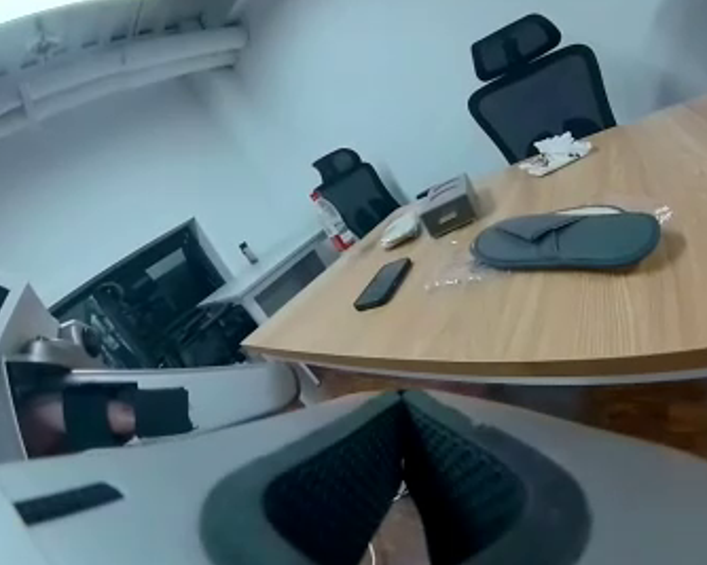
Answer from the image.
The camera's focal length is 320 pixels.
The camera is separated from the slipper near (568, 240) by 33.4 cm.
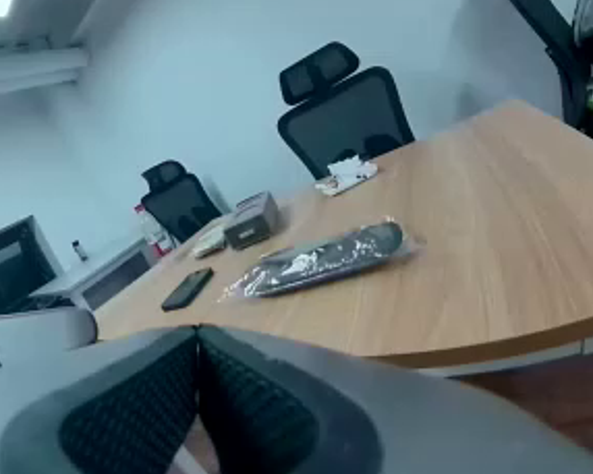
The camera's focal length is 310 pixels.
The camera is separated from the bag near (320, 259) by 49.9 cm.
